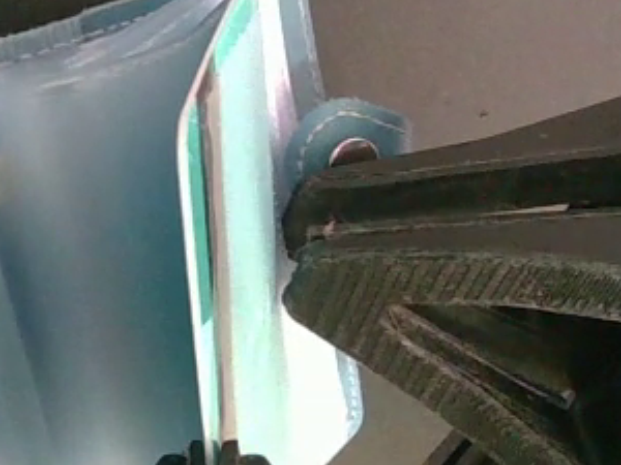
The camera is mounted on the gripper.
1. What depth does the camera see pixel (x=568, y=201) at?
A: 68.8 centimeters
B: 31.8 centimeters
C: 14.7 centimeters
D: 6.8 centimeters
C: 14.7 centimeters
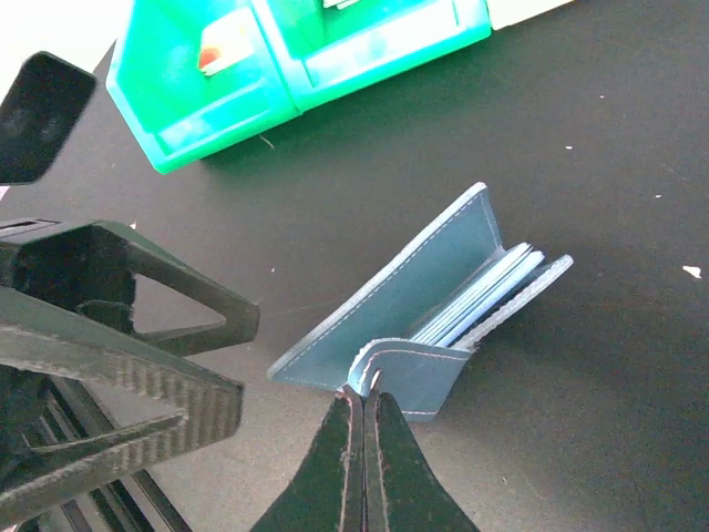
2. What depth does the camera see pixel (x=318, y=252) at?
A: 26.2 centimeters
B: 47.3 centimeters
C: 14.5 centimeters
A: 26.2 centimeters
